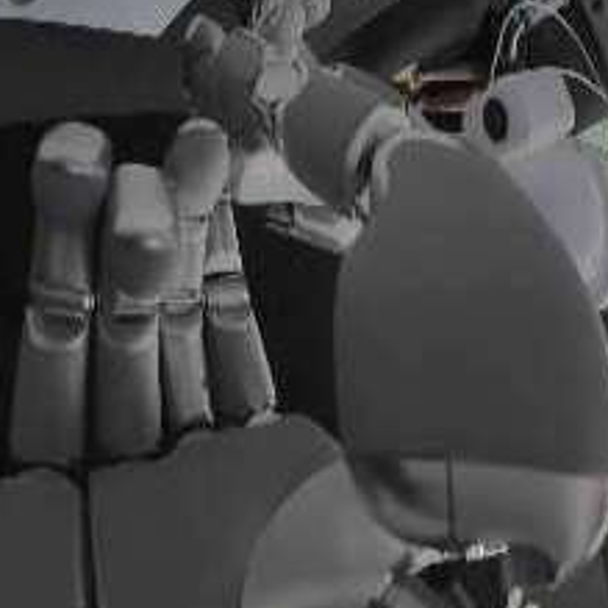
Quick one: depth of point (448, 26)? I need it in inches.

About 43.8 in.

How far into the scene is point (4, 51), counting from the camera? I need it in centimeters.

Point (4, 51) sits about 18.2 cm away.

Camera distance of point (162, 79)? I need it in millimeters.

385 mm.

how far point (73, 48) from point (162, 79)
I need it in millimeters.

My estimate is 161 mm.

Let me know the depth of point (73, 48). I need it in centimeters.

Looks like 23.3 cm.

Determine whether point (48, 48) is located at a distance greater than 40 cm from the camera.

no

